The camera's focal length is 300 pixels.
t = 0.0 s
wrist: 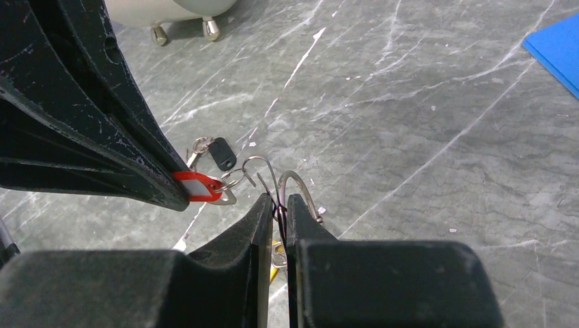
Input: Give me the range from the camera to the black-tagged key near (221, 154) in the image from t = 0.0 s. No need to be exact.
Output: 32 cm
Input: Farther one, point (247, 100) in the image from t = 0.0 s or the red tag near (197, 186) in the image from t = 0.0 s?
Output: point (247, 100) in the image from t = 0.0 s
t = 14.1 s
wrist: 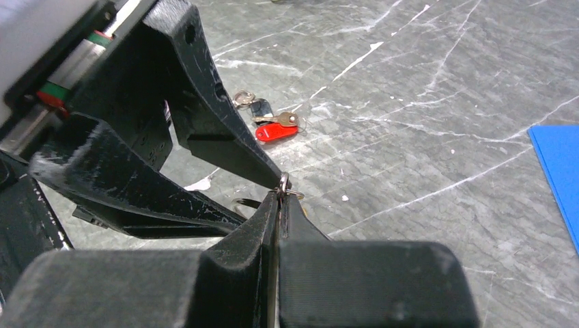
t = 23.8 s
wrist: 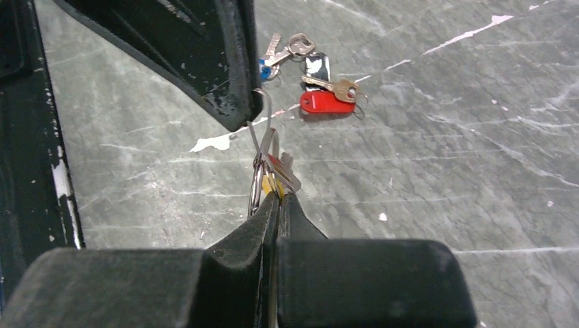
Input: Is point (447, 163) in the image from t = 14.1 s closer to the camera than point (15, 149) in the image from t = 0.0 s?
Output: no
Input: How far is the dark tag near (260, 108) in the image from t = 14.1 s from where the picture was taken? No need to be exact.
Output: 35 cm
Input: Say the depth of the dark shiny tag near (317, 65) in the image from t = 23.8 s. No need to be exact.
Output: 27 cm
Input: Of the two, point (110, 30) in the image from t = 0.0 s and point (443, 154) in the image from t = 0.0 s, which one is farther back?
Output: point (443, 154) in the image from t = 0.0 s
